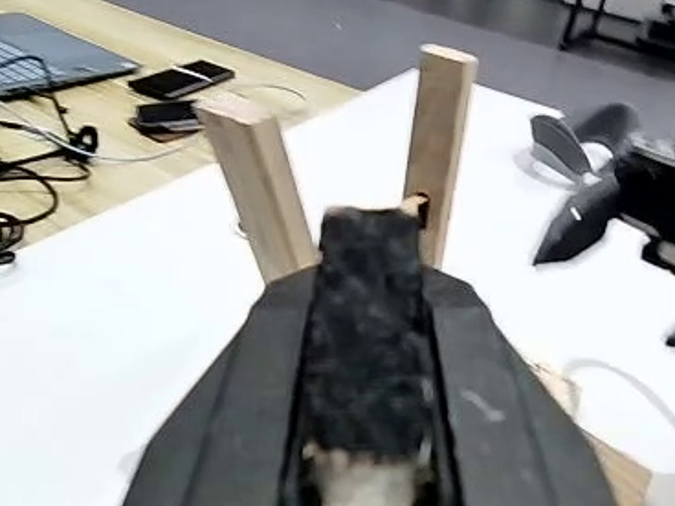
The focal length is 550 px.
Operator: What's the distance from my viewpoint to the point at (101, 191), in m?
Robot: 0.638 metres
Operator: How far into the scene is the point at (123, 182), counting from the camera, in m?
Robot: 0.658 metres
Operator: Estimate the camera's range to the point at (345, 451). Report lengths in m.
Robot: 0.060 metres
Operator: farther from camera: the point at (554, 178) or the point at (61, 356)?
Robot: the point at (554, 178)
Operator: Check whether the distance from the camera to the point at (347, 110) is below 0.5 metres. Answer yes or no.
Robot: no
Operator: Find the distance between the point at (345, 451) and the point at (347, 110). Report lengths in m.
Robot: 0.877 metres
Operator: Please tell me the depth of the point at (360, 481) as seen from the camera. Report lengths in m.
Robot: 0.062 metres
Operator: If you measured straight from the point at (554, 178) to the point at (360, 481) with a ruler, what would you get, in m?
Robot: 0.780 metres
